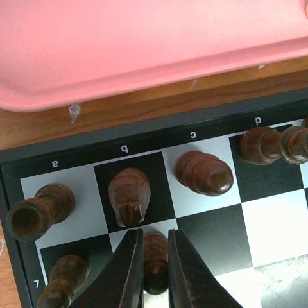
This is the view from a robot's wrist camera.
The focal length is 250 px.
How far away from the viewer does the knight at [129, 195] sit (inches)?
3.0in
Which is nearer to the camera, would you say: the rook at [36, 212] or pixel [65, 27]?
the rook at [36, 212]
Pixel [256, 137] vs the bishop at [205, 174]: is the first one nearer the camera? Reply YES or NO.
NO
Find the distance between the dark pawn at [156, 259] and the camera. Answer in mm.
95mm
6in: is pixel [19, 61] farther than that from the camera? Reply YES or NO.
NO
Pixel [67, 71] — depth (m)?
0.124m
